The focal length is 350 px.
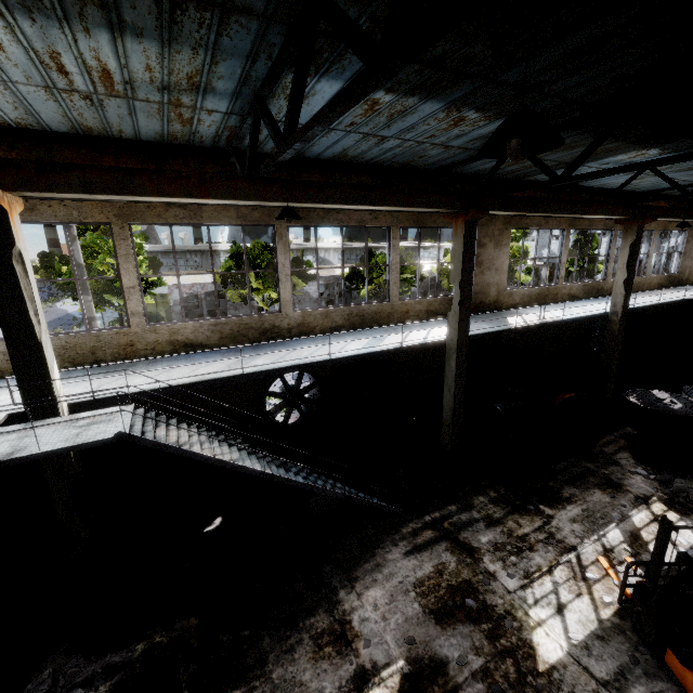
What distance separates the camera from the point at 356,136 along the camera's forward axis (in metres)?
8.66

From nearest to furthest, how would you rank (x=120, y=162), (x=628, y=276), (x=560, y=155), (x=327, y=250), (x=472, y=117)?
(x=472, y=117)
(x=120, y=162)
(x=560, y=155)
(x=628, y=276)
(x=327, y=250)

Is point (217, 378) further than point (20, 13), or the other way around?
point (217, 378)

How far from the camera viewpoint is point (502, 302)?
15.4 meters

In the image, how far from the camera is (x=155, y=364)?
9078mm

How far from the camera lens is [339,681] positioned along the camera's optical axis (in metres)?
5.67

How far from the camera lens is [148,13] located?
420 cm

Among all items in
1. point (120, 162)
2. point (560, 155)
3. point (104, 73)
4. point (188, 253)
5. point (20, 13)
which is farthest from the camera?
point (188, 253)

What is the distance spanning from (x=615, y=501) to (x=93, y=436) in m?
12.4

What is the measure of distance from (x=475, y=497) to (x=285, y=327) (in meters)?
7.54

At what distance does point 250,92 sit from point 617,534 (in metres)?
12.6

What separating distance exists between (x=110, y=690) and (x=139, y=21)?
9.81 metres

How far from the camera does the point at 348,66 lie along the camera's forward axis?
18.0ft

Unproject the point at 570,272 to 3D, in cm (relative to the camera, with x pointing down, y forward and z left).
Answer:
(-983, 4591, -2962)

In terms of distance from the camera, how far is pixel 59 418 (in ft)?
20.1

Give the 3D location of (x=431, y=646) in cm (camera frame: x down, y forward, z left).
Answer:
(532, 613, -150)

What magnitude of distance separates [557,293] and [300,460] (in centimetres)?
1524

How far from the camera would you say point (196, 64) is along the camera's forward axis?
5.30 m

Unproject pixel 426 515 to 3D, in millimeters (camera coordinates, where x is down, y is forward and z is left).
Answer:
(4482, 9164, -2105)

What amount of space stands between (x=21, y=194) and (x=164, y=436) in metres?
4.57

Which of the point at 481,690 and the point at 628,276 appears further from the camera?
the point at 628,276

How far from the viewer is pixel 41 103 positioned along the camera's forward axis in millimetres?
6352

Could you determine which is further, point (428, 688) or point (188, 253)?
point (188, 253)
